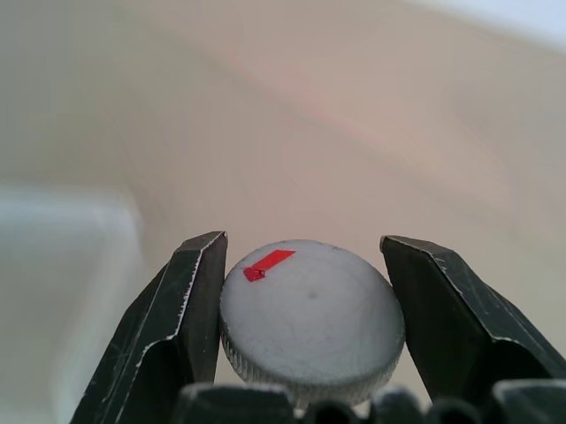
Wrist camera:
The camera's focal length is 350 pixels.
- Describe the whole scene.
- Two dark, worn gripper fingers sit on either side of a grey disc-like object with a ridged edge and a small red mark on top. The background is a blurry beige surface, with a pale whitish shape at the left.
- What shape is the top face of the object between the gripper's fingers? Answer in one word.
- Round
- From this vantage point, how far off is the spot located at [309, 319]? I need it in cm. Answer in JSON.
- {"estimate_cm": 7.8}
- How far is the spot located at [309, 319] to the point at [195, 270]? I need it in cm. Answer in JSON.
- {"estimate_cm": 2.8}
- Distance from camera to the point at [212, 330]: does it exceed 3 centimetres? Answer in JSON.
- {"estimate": true}
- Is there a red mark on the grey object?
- Yes, there is.
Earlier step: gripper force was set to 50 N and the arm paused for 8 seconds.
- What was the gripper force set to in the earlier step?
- The gripper force was set to 50 N.
